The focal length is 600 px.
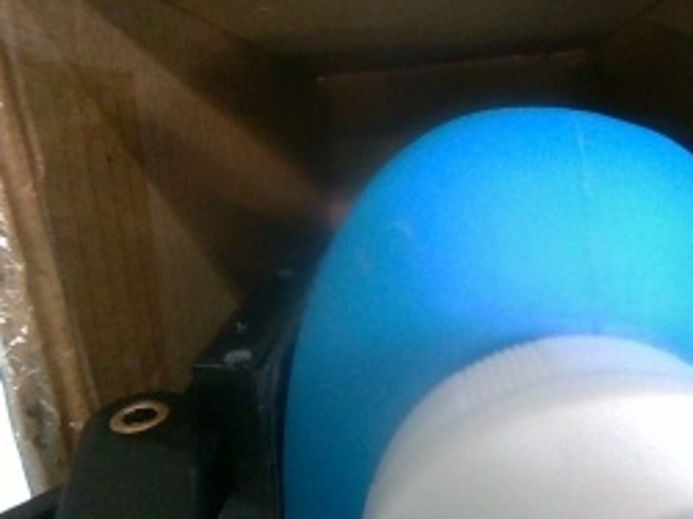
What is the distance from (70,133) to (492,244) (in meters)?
0.05

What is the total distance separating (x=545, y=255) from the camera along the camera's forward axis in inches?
2.71

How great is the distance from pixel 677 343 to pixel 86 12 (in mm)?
83

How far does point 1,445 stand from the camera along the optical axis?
0.28 m

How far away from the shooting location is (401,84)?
0.676ft

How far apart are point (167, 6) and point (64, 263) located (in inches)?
1.52

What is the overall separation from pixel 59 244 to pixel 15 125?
0.045 feet

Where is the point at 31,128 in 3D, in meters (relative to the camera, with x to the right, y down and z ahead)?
(-0.033, -0.014, 0.069)

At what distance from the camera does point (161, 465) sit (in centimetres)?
6.8

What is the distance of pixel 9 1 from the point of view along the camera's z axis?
0.07 m

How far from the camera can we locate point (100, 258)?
0.08 m

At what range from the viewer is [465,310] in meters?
0.07

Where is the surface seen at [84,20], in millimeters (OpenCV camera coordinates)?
(-31, -29, 78)

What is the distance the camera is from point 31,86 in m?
0.07

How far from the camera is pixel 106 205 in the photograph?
7.5 centimetres

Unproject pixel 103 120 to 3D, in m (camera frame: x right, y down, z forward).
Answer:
(-0.027, -0.016, 0.072)

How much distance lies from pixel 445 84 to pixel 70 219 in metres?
0.15
